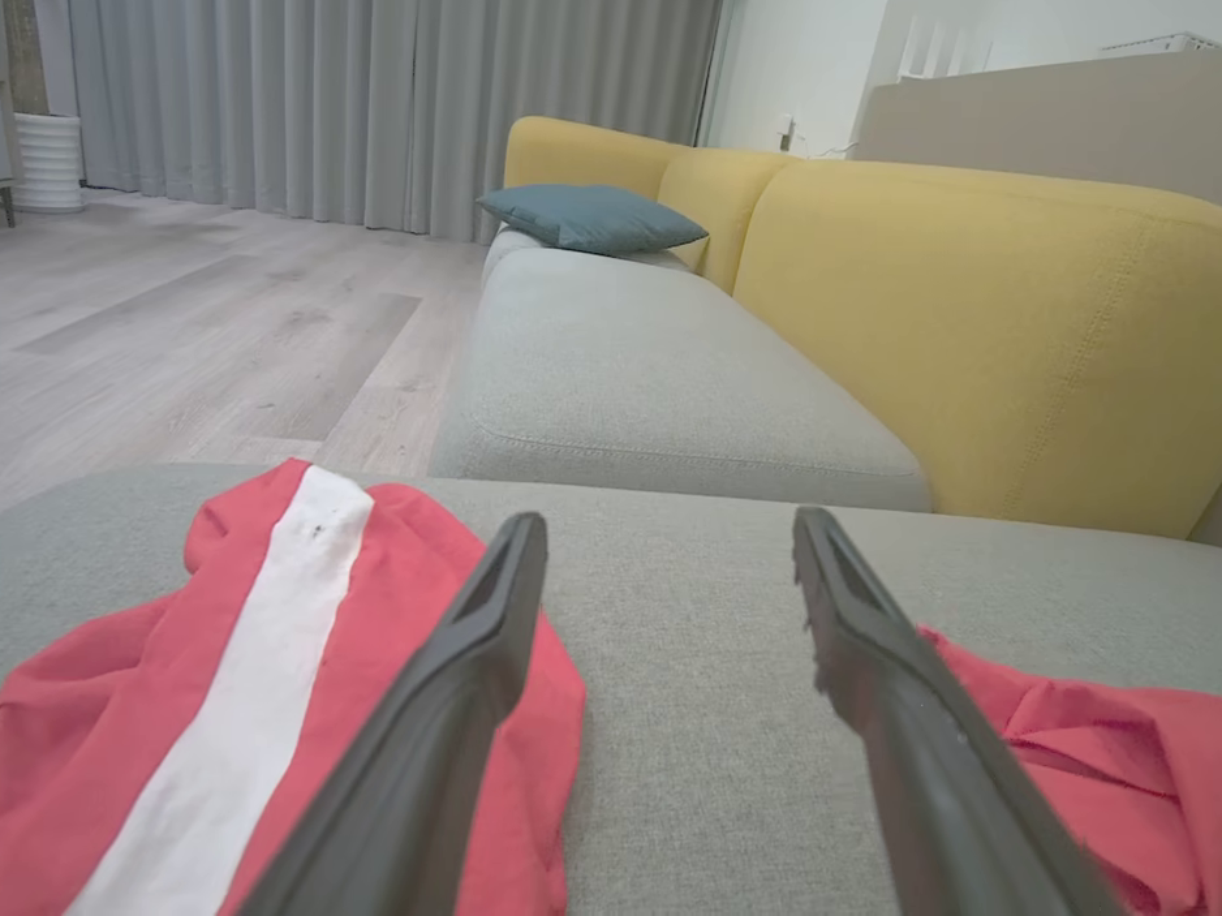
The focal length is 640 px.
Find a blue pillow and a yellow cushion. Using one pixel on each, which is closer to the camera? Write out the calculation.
Blue pillow: pixel (598, 220), depth: about 163.2 cm
Yellow cushion: pixel (1050, 321), depth: about 65.9 cm
Comparison: 65.9 < 163.2
Closer to the camera: yellow cushion
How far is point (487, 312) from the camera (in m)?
1.025
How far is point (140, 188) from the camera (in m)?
3.116
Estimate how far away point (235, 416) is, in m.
1.240
